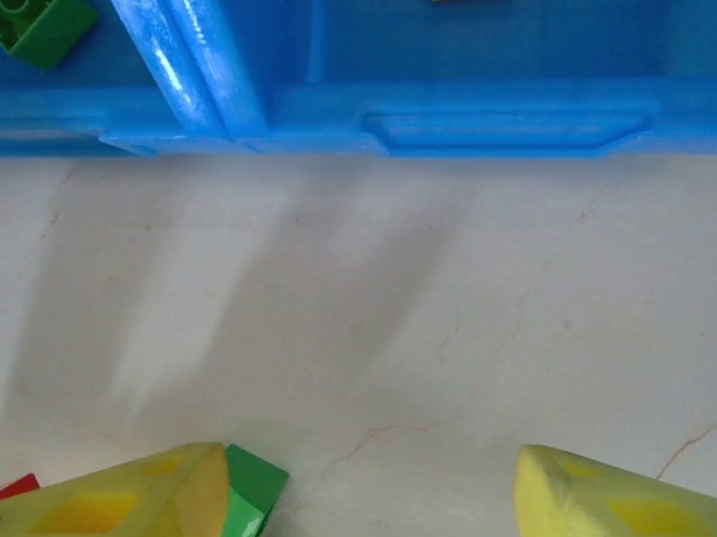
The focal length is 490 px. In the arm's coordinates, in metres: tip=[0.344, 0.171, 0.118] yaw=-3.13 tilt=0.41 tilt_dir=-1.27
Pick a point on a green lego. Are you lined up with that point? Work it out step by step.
Green lego: at (38, 26)
Going straight down, the gripper lands at: (401, 357)
Offset right in the image ≈ -0.131 m
Offset up in the image ≈ 0.122 m
Image right, in the arm's axes = (cos(yaw), sin(yaw)) = (cos(-3.13), sin(-3.13)) = (-1.000, -0.012)
Image up, in the arm's axes = (-sin(yaw), cos(yaw)) = (0.012, -1.000)
Move = offset right * image right + offset up * image up = -0.131 * (-1.000, -0.012) + 0.122 * (0.012, -1.000) = (0.132, -0.120) m
Goal = tip + move = (0.344, 0.171) + (0.132, -0.120) = (0.476, 0.051) m
Length of the move = sqrt(0.132^2 + (-0.120)^2) = 0.178 m
Lined up (within 0.02 m)? 0.178 >= 0.02, so no
